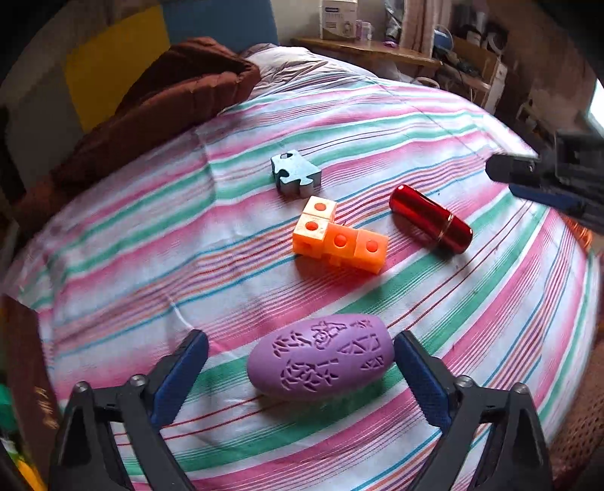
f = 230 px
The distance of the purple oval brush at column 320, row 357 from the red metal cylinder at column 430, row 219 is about 12.7cm.
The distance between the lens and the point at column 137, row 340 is 12.7cm.
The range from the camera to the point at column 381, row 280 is 14.9cm.
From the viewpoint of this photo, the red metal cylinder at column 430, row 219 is 15.1cm away.
